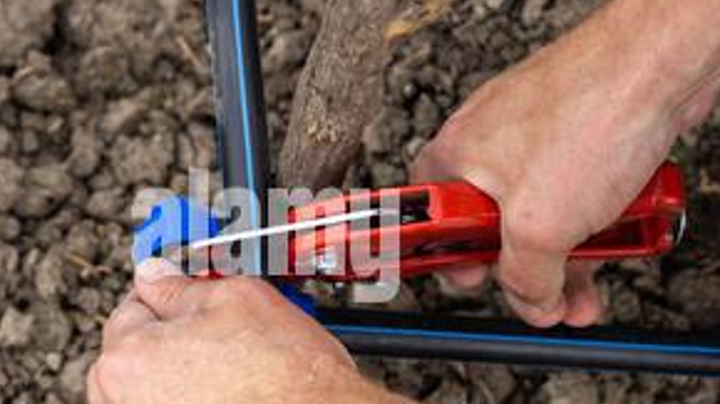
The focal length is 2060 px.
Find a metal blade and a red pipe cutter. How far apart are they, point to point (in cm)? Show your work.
Metal blade: pixel (289, 229), depth ≈ 83.9 cm
Red pipe cutter: pixel (450, 229), depth ≈ 85.4 cm
Gap across the image ≈ 6.7 cm
Depth gap = 85.4 - 83.9 = 1.5 cm
Distance = sqrt(gap across the image^2 + depth gap^2) = sqrt(6.7^2 + 1.5^2) = 6.9 cm
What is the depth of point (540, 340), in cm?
96.3
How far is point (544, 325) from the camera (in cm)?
95.8
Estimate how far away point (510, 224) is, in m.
0.852
